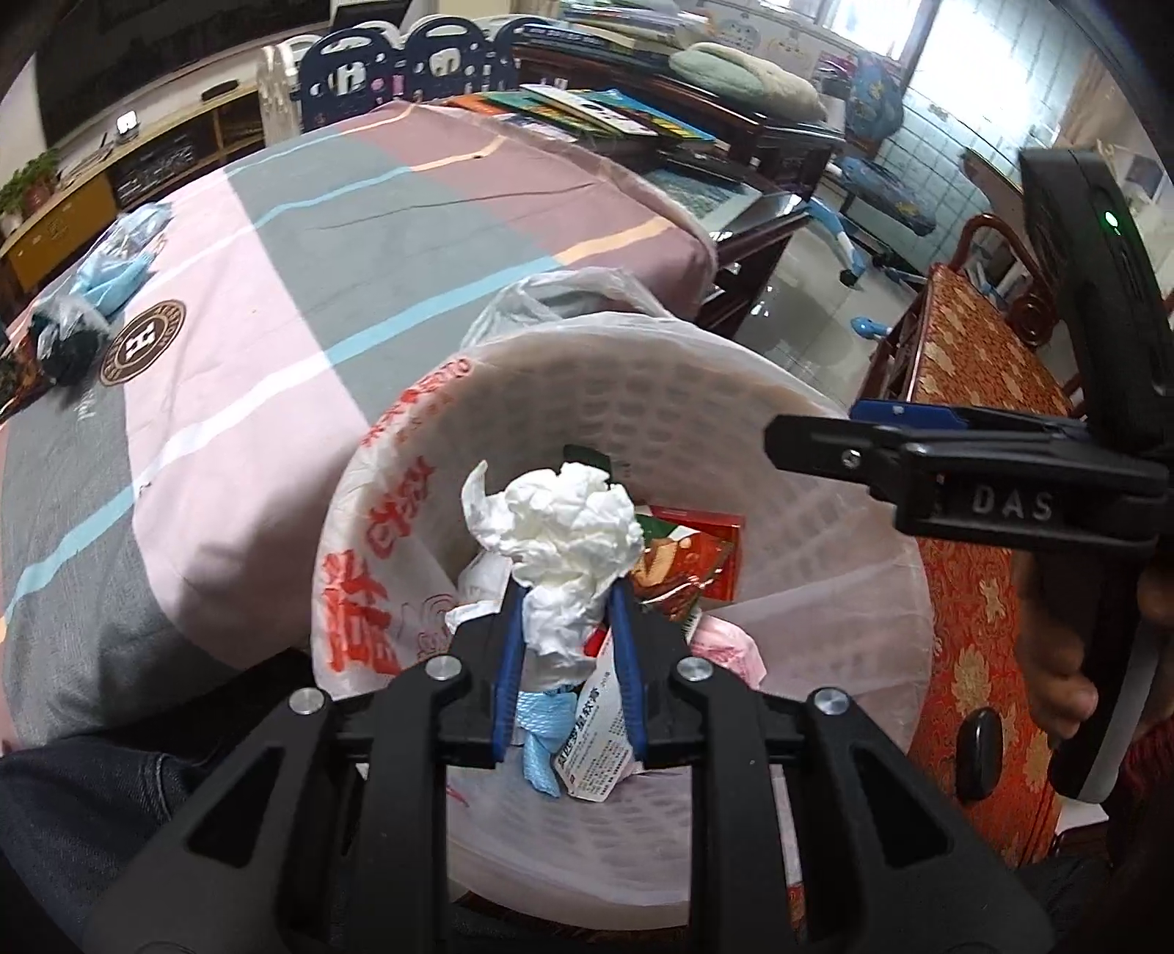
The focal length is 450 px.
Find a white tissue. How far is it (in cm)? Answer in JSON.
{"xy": [569, 531], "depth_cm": 11.0}
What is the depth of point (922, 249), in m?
1.44
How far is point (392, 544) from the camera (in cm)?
17.7
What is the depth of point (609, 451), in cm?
29.9
